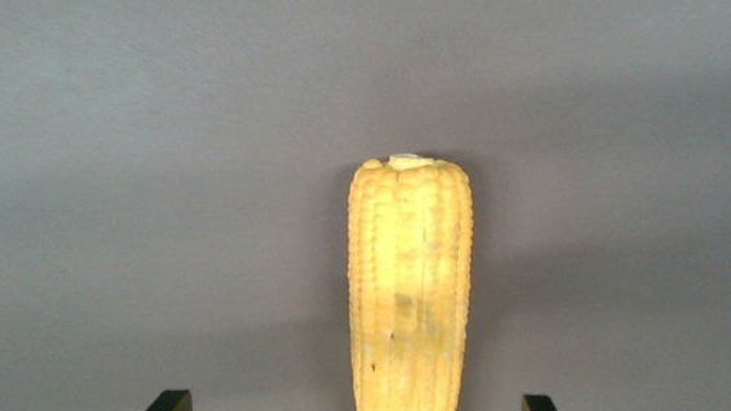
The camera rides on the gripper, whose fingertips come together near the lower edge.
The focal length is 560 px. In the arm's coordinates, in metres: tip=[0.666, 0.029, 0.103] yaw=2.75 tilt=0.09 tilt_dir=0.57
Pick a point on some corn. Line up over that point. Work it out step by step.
Corn: pixel (410, 224)
Where the gripper would land: (378, 325)
Error right in the image ≈ 0.013 m
Error up in the image ≈ 0.042 m
Image right, in the arm's axes = (cos(yaw), sin(yaw)) = (cos(2.75), sin(2.75)) = (-0.924, 0.382)
Image up, in the arm's axes = (-sin(yaw), cos(yaw)) = (-0.382, -0.924)
Move = error right × image right + error up × image up = 0.013 × (-0.924, 0.382) + 0.042 × (-0.382, -0.924) = (-0.028, -0.034) m
Goal = tip + move = (0.666, 0.029) + (-0.028, -0.034) = (0.638, -0.005) m
Length of the move = √((-0.028)² + (-0.034)²) = 0.044 m
Lined up before moving (within 0.02 m)? 0.044 ≥ 0.02, so no
